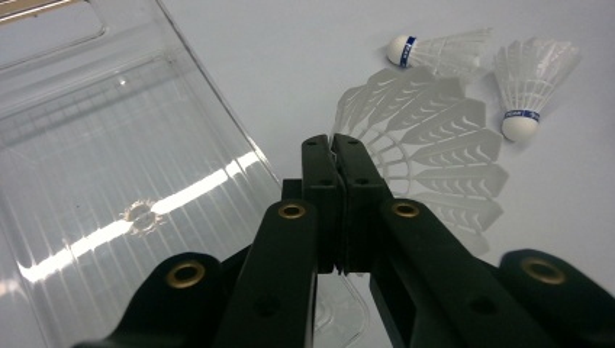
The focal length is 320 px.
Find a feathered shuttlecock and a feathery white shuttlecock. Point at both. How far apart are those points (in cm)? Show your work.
Feathered shuttlecock: at (408, 113), depth ≈ 15.4 cm
Feathery white shuttlecock: at (537, 63), depth ≈ 25.9 cm
Offset in the image plane ≈ 15.5 cm
Depth offset = 25.9 − 15.4 = 10.5 cm
Straight-line distance = √(offset in the image plane² + depth offset²) = √(15.5² + 10.5²) = 18.7 cm
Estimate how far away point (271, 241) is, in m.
0.068
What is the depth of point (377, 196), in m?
0.086
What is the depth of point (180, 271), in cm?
6.1
